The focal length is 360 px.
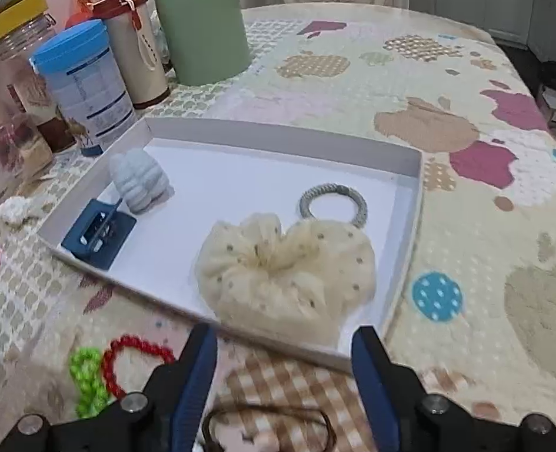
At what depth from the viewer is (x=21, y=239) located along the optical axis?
0.358m

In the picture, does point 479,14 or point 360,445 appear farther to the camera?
point 479,14

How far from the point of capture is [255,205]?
0.334 m

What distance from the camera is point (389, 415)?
0.244 ft

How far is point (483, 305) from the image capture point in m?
0.236

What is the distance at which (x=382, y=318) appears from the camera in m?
0.236

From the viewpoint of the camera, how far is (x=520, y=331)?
0.215 meters

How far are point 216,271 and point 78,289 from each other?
15.2cm

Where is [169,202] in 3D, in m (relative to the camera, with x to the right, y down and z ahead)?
(-0.110, -0.024, 0.353)

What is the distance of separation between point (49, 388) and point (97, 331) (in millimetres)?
69

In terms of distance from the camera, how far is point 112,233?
0.319 m

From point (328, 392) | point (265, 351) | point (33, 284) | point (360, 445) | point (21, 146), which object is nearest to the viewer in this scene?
point (360, 445)

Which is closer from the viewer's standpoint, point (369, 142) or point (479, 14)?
point (369, 142)

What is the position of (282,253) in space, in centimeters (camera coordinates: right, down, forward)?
(0.3, 2.0, 25.8)

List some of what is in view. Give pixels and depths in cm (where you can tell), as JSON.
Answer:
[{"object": "cream scrunchie", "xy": [285, 272], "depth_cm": 24.3}, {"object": "grey hair tie", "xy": [333, 204]}, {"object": "light blue scrunchie", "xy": [138, 183], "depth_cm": 33.4}, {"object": "red bead bracelet", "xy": [135, 360]}, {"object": "blue hair clip", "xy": [100, 235], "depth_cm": 30.6}, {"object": "white tray", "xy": [406, 216]}]

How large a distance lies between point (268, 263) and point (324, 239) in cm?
4.5

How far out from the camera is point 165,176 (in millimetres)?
344

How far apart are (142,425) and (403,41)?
2.296ft
